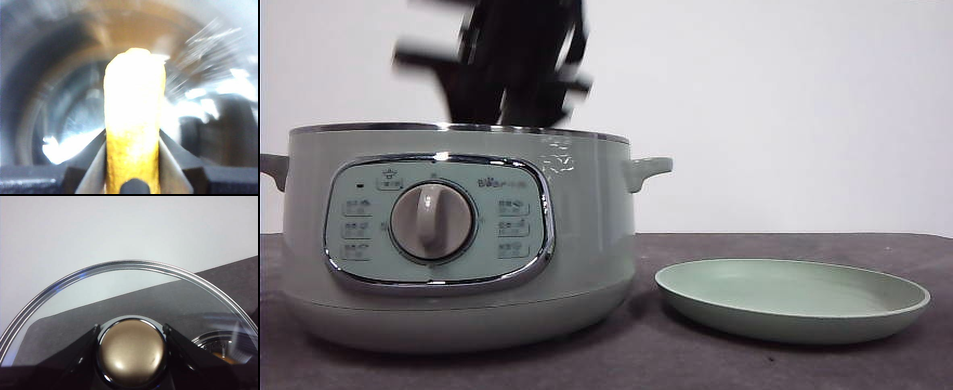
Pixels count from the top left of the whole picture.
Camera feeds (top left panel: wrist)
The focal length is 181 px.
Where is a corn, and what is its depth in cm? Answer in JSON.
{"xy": [133, 121], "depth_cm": 9.5}
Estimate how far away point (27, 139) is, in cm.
19.4
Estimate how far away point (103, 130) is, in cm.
12.3
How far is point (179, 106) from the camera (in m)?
0.23
